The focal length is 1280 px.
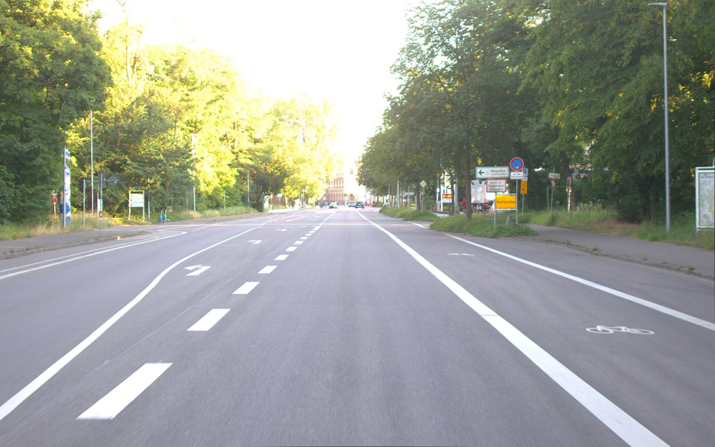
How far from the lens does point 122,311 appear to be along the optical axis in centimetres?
1718

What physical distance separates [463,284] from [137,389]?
1307 centimetres

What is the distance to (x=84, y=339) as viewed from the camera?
544 inches

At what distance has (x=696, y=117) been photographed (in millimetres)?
49218

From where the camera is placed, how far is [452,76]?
206ft

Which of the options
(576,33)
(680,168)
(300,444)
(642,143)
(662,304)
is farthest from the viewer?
(576,33)

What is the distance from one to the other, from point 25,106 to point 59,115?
3561 mm

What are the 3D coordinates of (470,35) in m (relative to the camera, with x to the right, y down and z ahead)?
(5.55, -8.76, 61.27)

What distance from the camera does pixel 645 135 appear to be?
4941cm

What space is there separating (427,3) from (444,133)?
7257 mm

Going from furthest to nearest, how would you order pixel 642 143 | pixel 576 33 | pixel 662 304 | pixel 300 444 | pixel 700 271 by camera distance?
pixel 576 33, pixel 642 143, pixel 700 271, pixel 662 304, pixel 300 444

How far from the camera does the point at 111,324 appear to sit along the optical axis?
15558 mm

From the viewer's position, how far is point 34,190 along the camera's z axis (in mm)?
65367

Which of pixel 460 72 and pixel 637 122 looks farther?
pixel 460 72

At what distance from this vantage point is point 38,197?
6567cm

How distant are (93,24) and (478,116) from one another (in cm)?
1978

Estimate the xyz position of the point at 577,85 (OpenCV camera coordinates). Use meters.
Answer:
(8.91, -5.30, 51.23)

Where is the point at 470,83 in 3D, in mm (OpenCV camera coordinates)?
(5388, -6299, 59784)

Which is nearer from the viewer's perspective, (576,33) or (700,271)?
(700,271)

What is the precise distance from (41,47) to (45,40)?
0.73 m

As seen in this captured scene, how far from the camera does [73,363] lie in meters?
11.8

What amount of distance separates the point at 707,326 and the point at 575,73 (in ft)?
121

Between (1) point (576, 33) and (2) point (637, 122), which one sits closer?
(2) point (637, 122)
